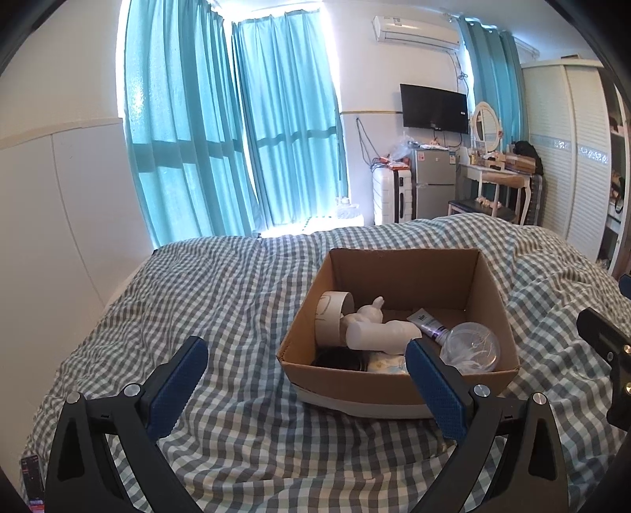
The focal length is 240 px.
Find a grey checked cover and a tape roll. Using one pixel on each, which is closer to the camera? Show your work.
Grey checked cover: pixel (244, 446), depth ≈ 19.6 cm
Tape roll: pixel (334, 305), depth ≈ 28.1 cm
Depths: 19.6 < 28.1
Answer: grey checked cover
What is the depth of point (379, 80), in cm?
165.8
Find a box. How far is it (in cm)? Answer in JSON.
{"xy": [452, 283], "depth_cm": 30.1}
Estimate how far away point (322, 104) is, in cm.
192.2
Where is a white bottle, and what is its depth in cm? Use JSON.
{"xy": [391, 337], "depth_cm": 26.5}
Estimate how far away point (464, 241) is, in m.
0.392
